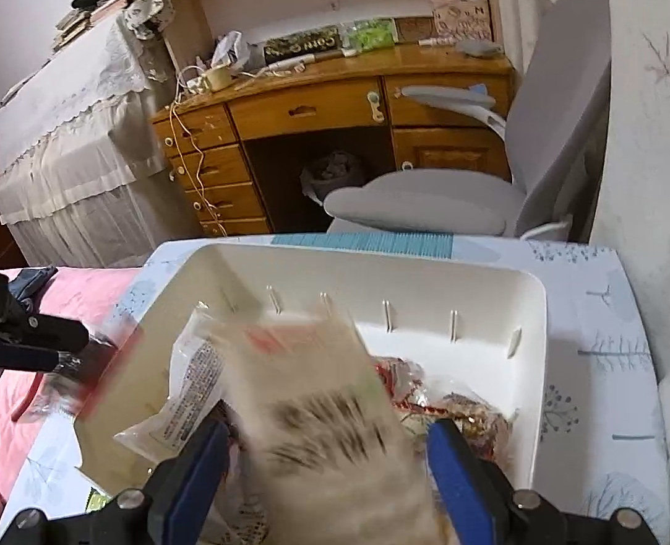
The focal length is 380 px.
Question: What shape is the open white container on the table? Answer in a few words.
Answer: Roughly rectangular with rounded corners

Question: Given 0.2 m, is the white bin at 537,295 nearer the camera than that? Answer yes or no.
Answer: No.

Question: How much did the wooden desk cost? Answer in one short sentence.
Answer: The photo can't show what the desk cost.

Question: Depth estimate for the motion-smeared beige packet at 345,456, please.
Answer: About 0.102 m.

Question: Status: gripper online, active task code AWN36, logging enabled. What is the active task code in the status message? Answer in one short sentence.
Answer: The active task code is AWN36.

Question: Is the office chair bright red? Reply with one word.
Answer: No

